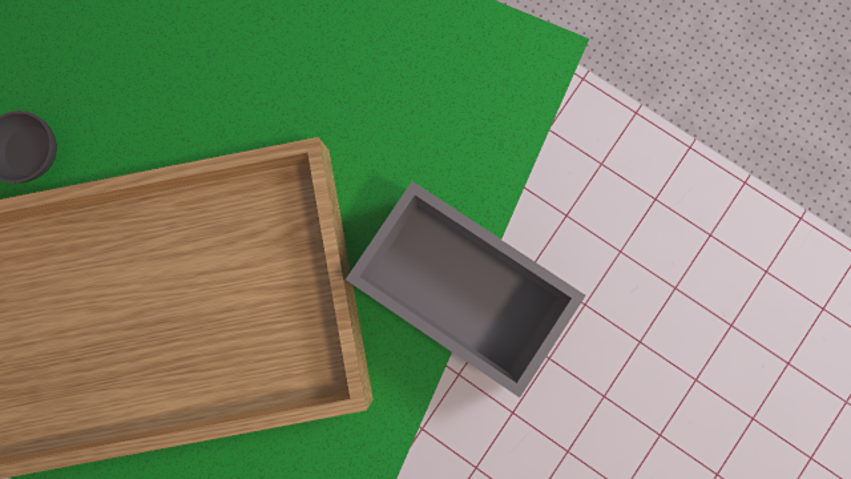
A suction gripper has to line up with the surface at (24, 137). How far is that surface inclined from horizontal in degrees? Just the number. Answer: 0
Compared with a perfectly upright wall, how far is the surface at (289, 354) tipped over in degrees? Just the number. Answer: 90
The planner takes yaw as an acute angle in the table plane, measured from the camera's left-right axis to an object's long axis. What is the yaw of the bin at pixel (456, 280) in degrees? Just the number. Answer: 34
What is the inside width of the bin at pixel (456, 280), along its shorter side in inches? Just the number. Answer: 2.3
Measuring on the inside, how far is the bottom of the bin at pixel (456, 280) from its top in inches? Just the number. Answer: 1.7
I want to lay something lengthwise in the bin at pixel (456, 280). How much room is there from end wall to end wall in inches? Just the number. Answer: 4.4
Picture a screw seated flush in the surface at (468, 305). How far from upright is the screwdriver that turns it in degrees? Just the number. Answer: 0
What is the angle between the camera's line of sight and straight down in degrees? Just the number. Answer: 5
